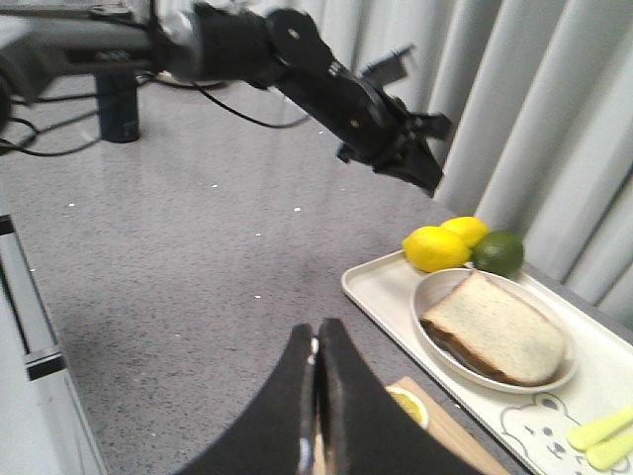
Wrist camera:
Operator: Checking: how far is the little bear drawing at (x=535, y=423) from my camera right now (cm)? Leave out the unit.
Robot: 50.2
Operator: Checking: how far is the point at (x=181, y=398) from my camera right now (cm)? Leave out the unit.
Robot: 46.9
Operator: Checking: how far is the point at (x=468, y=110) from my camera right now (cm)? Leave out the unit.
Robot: 81.1
